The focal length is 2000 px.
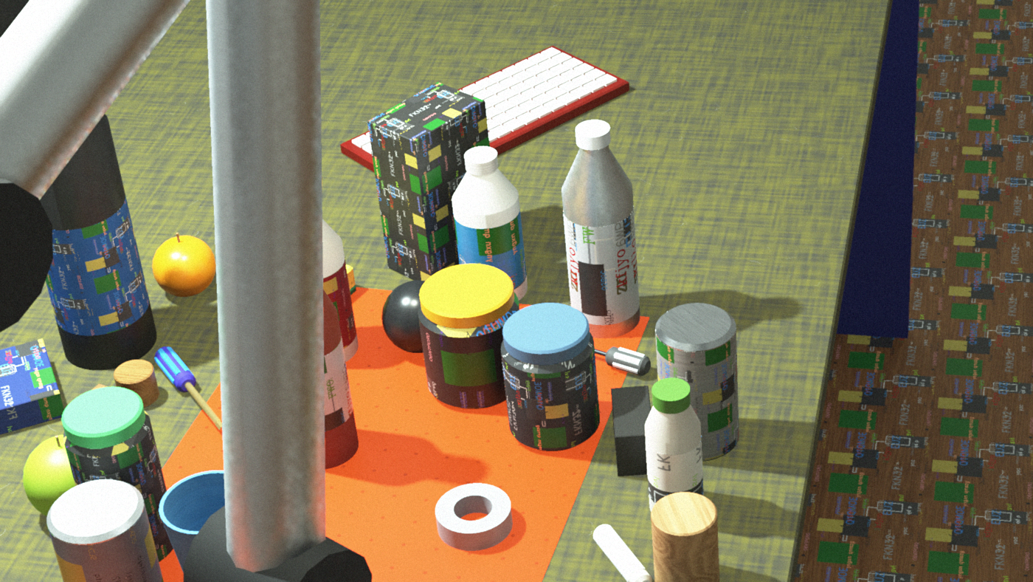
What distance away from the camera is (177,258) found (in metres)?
1.92

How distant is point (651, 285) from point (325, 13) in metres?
0.73

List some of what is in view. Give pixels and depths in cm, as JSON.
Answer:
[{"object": "can", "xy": [705, 368], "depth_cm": 162.4}, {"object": "screwdriver", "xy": [183, 379], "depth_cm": 181.2}]

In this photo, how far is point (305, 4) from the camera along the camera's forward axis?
1.24 m

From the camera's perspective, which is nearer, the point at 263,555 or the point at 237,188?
the point at 237,188

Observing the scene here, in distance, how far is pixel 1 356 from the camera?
1.85m

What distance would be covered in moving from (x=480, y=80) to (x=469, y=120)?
1.209ft

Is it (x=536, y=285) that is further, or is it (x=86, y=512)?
(x=536, y=285)

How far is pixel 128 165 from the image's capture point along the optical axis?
2178 mm

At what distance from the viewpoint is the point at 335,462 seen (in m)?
1.72

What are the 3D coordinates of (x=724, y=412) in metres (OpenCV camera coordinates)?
(0.172, 0.100, 1.657)

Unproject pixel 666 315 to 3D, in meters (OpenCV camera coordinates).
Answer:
(0.124, 0.020, 1.651)

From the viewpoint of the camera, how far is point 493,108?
2.18 meters

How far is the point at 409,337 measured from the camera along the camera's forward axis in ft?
5.93

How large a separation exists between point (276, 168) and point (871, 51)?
3.723ft

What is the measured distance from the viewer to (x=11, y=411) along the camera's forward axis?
5.862 ft

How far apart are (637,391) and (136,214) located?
2.153 feet

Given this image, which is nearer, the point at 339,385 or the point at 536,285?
the point at 339,385
